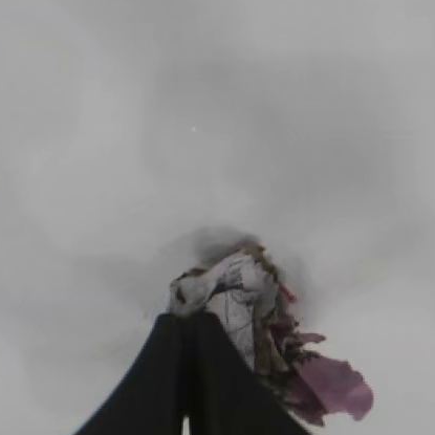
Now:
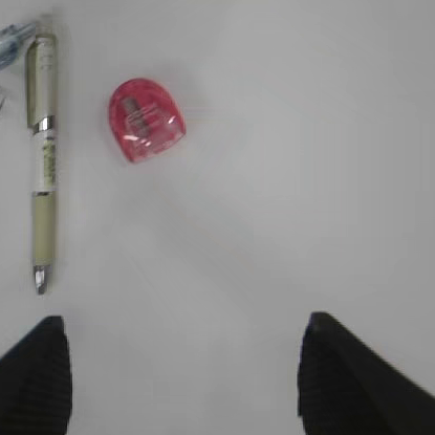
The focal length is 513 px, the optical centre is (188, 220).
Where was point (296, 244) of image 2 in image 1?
out of view
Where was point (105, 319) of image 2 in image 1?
[94, 289]
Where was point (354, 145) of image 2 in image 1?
out of view
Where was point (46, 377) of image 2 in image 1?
on the gripper
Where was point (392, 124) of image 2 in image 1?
out of view
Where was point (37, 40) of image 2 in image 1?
out of view
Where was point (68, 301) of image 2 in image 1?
[7, 257]
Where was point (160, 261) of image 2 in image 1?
[212, 166]
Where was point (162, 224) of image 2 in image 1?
[217, 73]
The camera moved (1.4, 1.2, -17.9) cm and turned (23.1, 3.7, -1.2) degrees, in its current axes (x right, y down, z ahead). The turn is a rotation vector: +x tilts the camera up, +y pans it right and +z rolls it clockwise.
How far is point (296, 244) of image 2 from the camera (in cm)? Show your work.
Match in image 1: out of view, so can't triangulate
Depth by eye ≈ 30.3 cm
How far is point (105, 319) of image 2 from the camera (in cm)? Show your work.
Match in image 1: (94, 289)
Lens distortion: small
Corrected for the turn = (94, 289) rotated by (-23.1, -3.7, 1.2) degrees = (37, 526)
Parallax in y = 526 - 319 = 207 px
Pixels from centre = 526 - 220 = 306 px
Depth = (focal length * move down - pixels from centre * move ahead) / parallax = (513 * 1.2 - 306 * (-17.9)) / 207 = (615.6 - (-5477.4)) / 207 = 6093 / 207 = 29.4 cm
